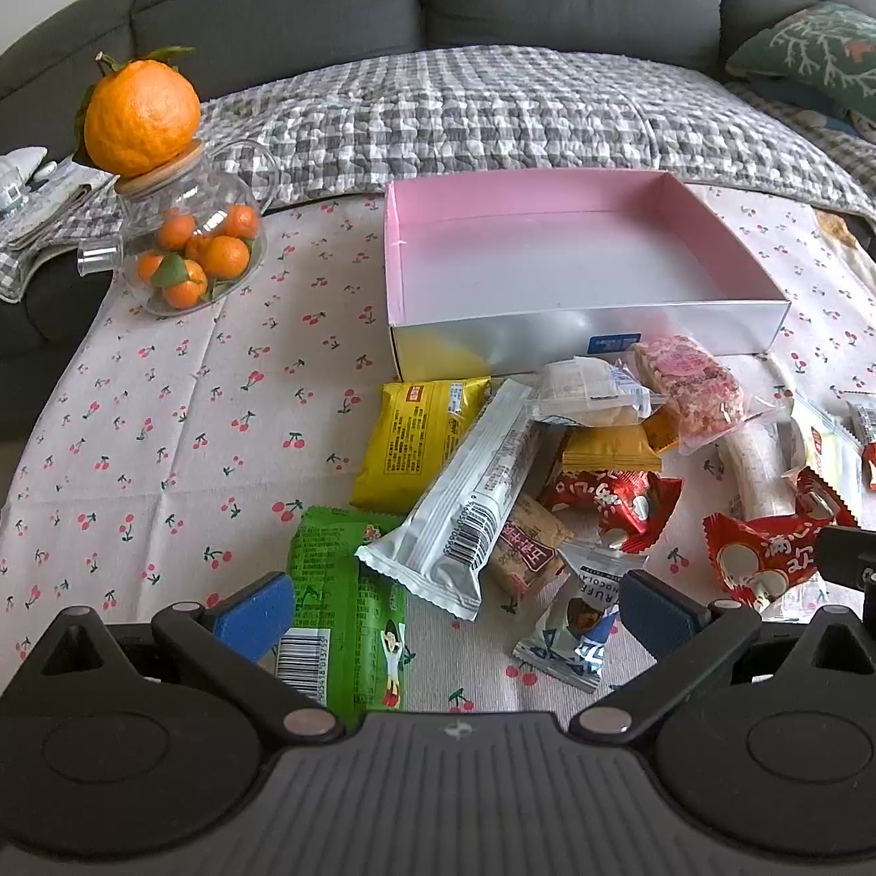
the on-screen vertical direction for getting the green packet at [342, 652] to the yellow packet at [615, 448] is up
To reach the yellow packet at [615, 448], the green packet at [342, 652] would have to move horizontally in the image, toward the right.
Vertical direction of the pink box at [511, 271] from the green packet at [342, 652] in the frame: up
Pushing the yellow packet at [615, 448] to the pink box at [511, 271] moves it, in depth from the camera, farther
